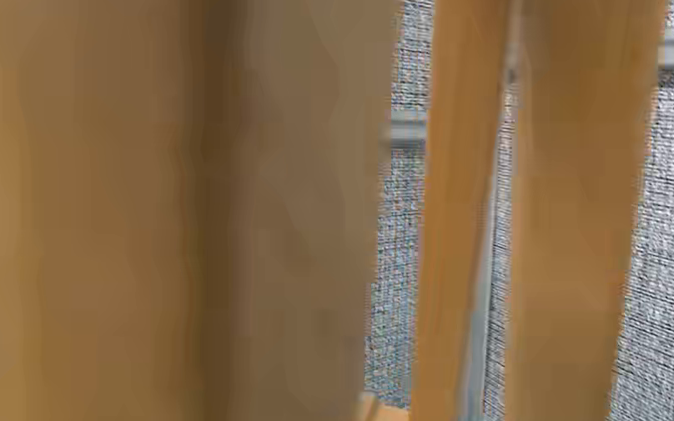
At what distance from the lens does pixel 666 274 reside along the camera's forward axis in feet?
1.61

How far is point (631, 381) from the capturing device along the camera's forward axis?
529mm

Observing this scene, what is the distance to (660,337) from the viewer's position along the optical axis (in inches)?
19.61

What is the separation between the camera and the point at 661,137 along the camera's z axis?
1.610 ft

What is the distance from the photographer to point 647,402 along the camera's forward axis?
0.51 meters
